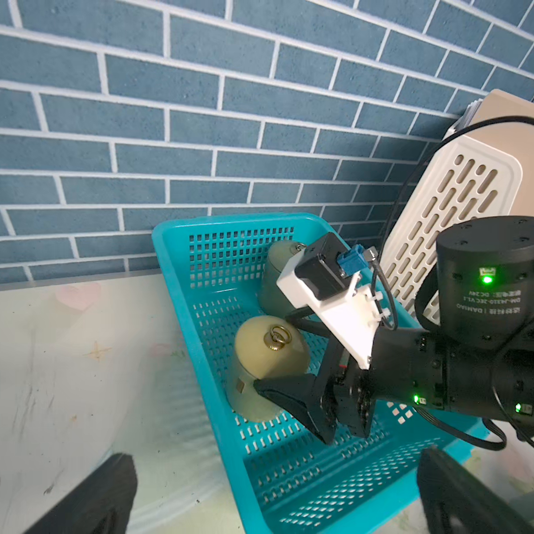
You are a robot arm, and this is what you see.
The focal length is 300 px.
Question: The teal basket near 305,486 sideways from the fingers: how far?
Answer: right: 0.029 m

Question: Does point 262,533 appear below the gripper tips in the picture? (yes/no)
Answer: yes

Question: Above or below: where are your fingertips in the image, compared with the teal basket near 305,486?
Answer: above

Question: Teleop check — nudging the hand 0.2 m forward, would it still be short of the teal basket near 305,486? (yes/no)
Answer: no

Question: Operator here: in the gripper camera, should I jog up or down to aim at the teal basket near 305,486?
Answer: down

